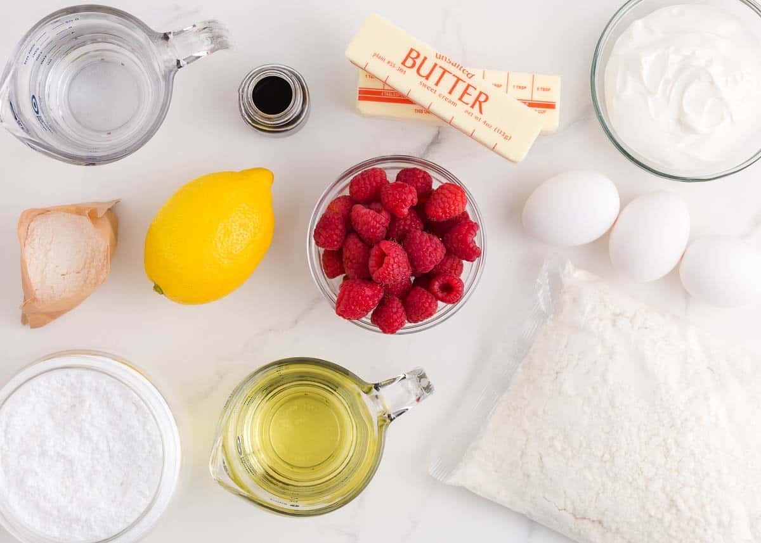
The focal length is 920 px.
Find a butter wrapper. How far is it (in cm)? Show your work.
Position in the image: (445, 87)
Edges: (357, 33), (532, 142)
Size in the image = sqrt((532 - 357)^2 + (142 - 33)^2) = 206 px
True size ≈ 11.9 cm
Depth = focal length * true size / size in the image = 920 * 11.9 / 206 = 53.1 cm
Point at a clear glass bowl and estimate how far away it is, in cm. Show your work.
Position in the image: (392, 173)
Edges: (323, 192), (475, 285)
Size in the image = sqrt((475 - 323)^2 + (285 - 192)^2) = 178 px
True size ≈ 10.6 cm
Depth = focal length * true size / size in the image = 920 * 10.6 / 178 = 54.8 cm
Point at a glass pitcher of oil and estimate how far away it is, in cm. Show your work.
Position in the image: (308, 433)
Edges: (210, 471), (431, 386)
Size in the image = sqrt((431 - 210)^2 + (471 - 386)^2) = 237 px
True size ≈ 13.7 cm
Depth = focal length * true size / size in the image = 920 * 13.7 / 237 = 53.2 cm
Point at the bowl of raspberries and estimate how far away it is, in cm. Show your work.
Position in the image: (396, 245)
Edges: (385, 156), (406, 333)
Size in the image = sqrt((406 - 385)^2 + (333 - 156)^2) = 178 px
True size ≈ 9.7 cm
Depth = focal length * true size / size in the image = 920 * 9.7 / 178 = 50.1 cm
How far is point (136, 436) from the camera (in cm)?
52.1
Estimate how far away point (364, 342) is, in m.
0.58
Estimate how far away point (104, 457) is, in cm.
52.1
